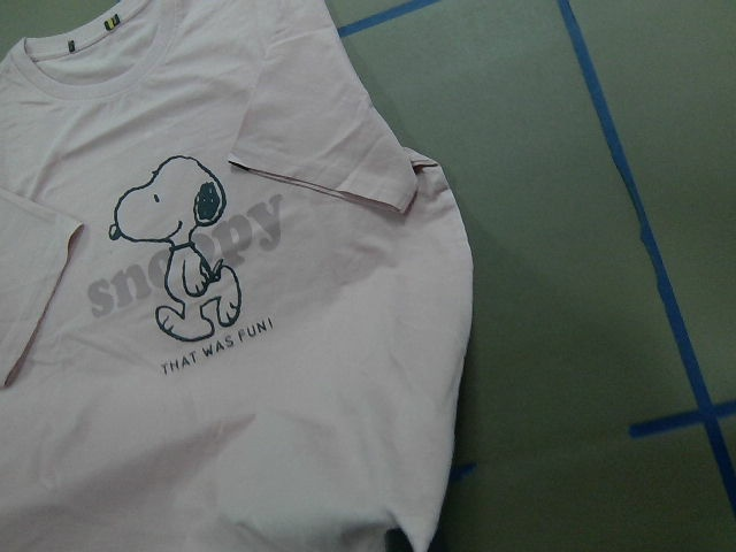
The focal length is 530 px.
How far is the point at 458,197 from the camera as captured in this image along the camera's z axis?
18.08 inches

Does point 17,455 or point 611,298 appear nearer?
point 611,298

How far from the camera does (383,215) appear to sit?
1.537ft

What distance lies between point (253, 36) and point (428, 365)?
1.151 feet

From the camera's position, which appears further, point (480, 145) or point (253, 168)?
point (253, 168)

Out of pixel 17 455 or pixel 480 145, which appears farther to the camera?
pixel 17 455

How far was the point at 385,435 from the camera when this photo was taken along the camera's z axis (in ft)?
1.318

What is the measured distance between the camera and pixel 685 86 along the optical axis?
0.433m

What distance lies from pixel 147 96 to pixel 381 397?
370 millimetres

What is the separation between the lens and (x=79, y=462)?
0.479 m

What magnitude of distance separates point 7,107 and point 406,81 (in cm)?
41.8

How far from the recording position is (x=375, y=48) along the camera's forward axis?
0.486 meters

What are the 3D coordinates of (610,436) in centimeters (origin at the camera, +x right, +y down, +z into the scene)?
(18.9, 12.7, 41.7)

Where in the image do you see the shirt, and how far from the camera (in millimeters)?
(230,403), 461 millimeters

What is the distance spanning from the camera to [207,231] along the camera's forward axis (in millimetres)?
498

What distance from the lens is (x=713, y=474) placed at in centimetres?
40.1

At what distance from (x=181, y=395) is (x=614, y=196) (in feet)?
1.343

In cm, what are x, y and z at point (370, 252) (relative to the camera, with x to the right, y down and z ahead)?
(0.1, -1.9, 46.6)
